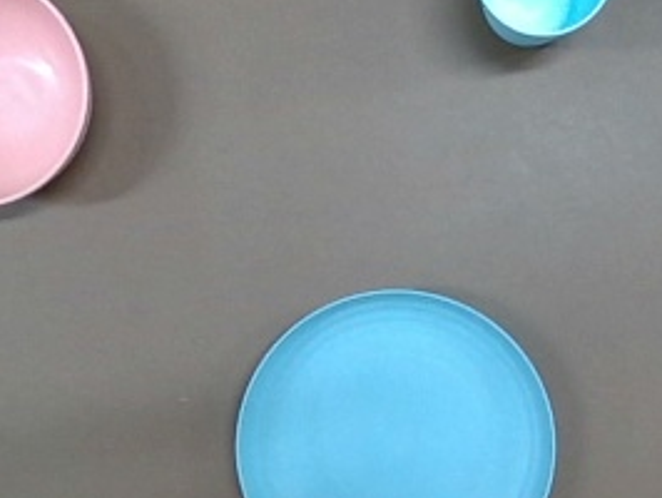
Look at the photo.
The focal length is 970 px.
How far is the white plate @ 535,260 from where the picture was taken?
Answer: I don't see any white plate in this image.
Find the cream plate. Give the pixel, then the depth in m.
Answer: I'd need a view that shows the cream plate, and this one doesn't.
How far apart, point to point, are the point at 33,339 and the blue plate @ 396,449?
Answer: Taking depth into account, the point at 33,339 and the blue plate @ 396,449 are 0.244 m apart.
